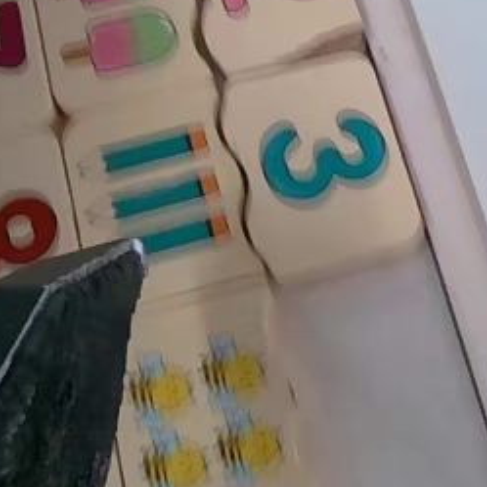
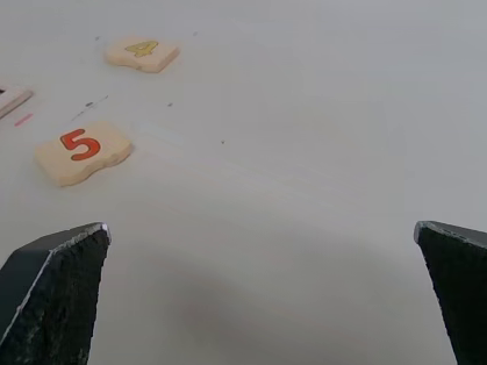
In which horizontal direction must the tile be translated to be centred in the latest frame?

Right.

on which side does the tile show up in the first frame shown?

Right.

